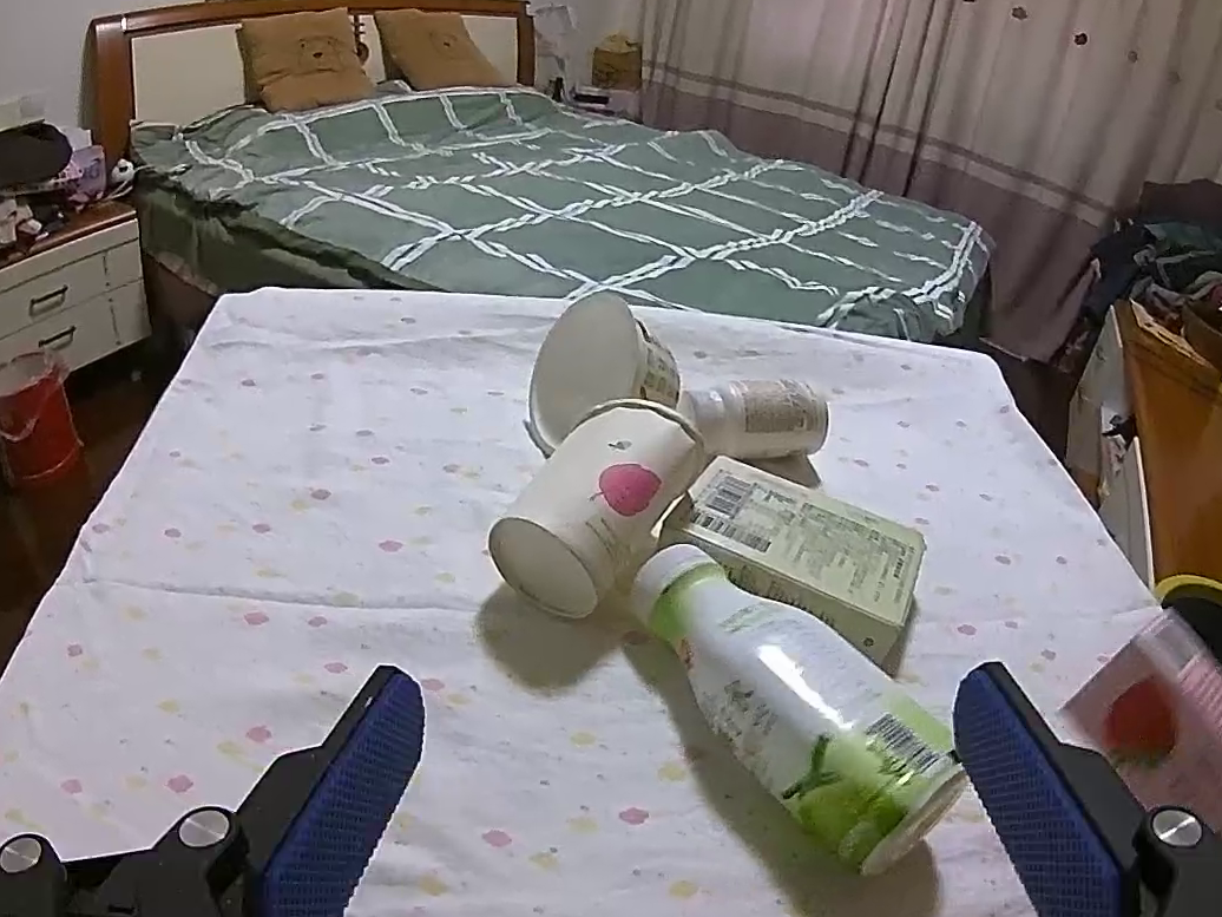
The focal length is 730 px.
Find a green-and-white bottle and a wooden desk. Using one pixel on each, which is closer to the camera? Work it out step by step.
Green-and-white bottle: at (806, 725), depth ~ 23.0 cm
Wooden desk: at (1195, 441), depth ~ 111.0 cm
Compare the depths: 23.0 < 111.0
Closer: green-and-white bottle
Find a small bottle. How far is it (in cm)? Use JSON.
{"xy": [764, 418], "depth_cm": 41.2}
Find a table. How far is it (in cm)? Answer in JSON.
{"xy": [334, 536], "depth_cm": 31.9}
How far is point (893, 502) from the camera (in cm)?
42.8
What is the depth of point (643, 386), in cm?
37.2
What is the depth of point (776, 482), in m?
0.37
